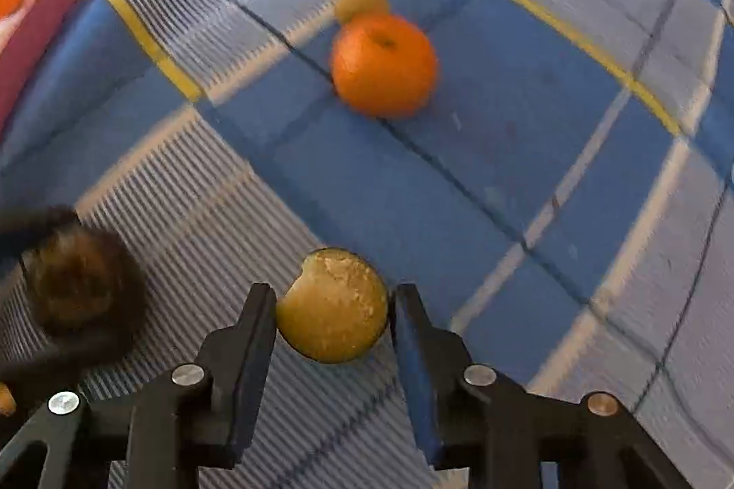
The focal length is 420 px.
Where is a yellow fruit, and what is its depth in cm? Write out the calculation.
Location: (333, 306)
Opposite edges: (305, 356), (365, 262)
Apparent size = √((365 − 305)² + (356 − 262)²) = 112 px
True size ≈ 3.2 cm
Depth = focal length × true size / apparent size = 420 × 3.2 / 112 = 12.0 cm
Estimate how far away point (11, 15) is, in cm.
21.4
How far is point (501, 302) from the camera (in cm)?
13.7
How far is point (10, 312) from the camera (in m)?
0.137
